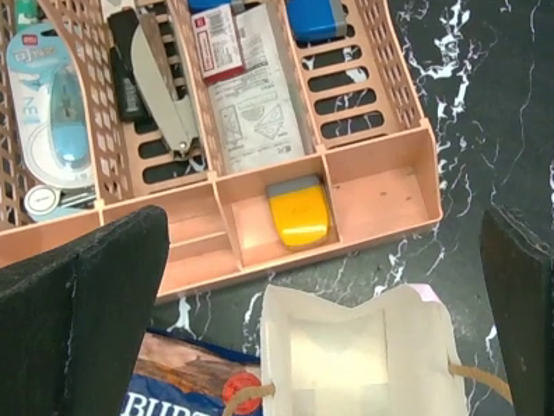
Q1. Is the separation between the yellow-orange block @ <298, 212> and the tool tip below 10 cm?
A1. No

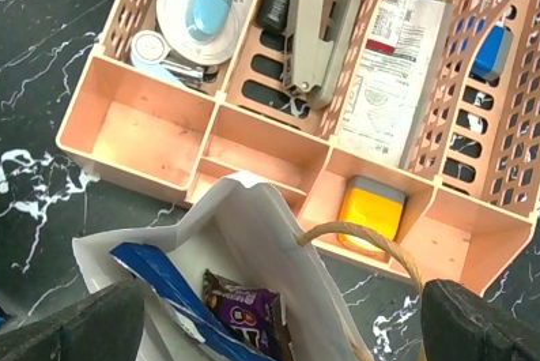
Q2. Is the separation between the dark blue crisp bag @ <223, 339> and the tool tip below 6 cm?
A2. No

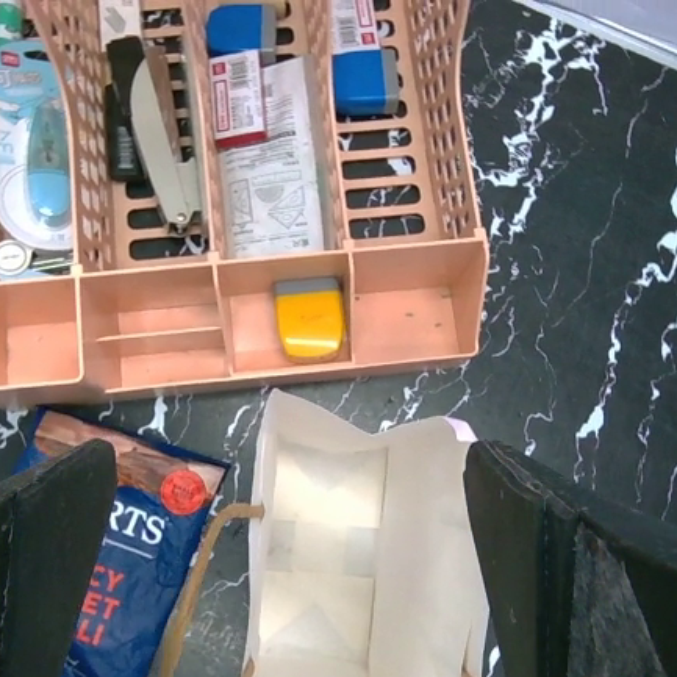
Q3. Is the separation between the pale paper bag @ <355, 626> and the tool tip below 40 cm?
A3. Yes

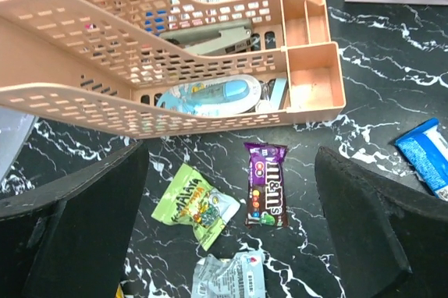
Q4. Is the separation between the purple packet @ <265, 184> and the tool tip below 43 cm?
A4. Yes

